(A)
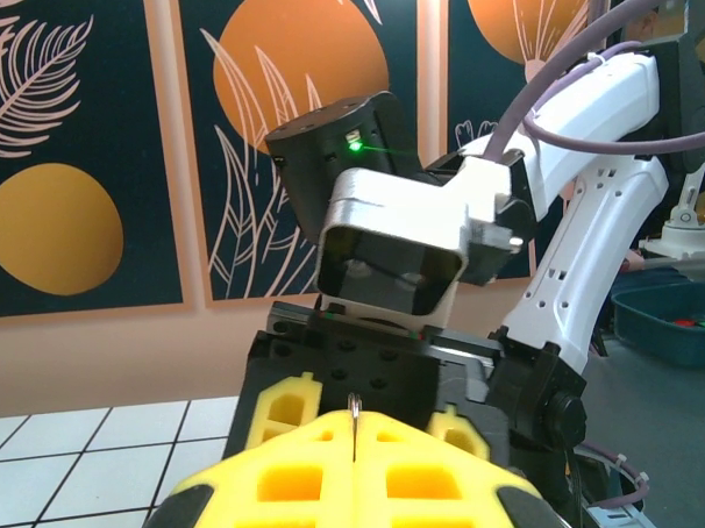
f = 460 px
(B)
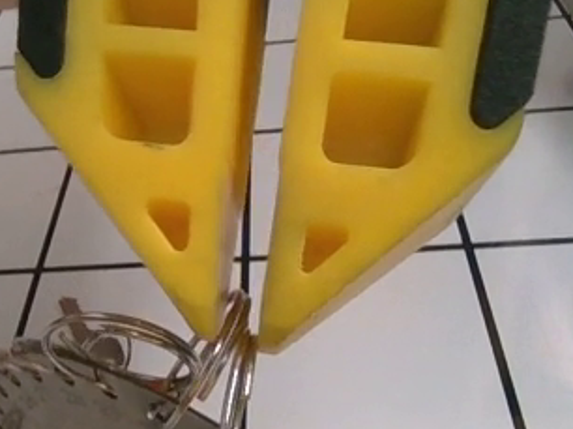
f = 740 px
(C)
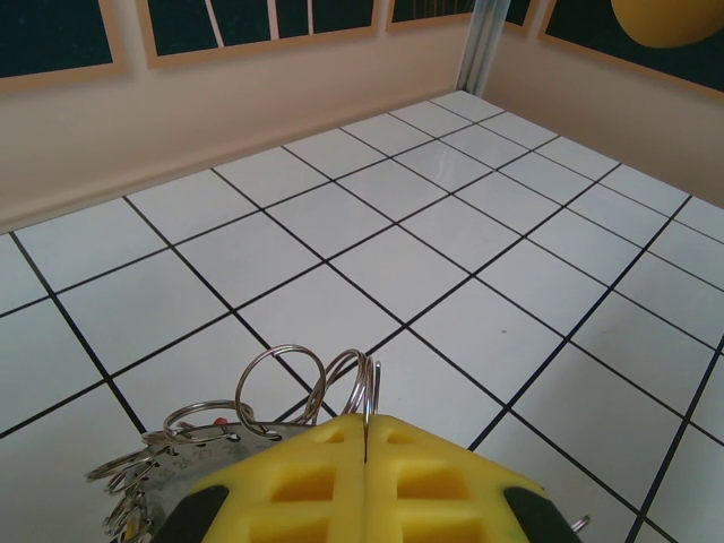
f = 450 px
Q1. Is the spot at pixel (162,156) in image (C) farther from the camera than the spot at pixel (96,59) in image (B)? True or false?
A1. true

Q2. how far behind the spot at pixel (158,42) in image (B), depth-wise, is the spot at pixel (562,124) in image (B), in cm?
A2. 32.2cm

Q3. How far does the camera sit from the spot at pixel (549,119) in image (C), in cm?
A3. 78.3cm

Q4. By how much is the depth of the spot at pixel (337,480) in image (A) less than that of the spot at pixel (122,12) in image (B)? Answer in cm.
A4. 2.3cm

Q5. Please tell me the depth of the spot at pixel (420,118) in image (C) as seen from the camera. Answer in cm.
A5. 68.2cm

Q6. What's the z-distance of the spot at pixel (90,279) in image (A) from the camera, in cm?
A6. 63.7cm

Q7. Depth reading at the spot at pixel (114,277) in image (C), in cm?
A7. 37.3cm

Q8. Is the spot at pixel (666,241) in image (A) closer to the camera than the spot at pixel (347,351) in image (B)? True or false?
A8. false

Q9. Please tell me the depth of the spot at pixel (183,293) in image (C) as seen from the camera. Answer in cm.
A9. 36.9cm

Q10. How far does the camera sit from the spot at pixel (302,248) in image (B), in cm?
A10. 8.6cm

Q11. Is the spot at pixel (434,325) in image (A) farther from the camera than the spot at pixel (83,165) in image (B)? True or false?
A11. true

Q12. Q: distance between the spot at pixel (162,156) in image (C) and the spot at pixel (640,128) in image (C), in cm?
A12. 69.1cm

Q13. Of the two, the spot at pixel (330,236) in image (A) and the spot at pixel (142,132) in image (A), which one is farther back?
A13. the spot at pixel (142,132) in image (A)

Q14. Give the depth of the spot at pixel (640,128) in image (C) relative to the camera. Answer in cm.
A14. 68.8cm

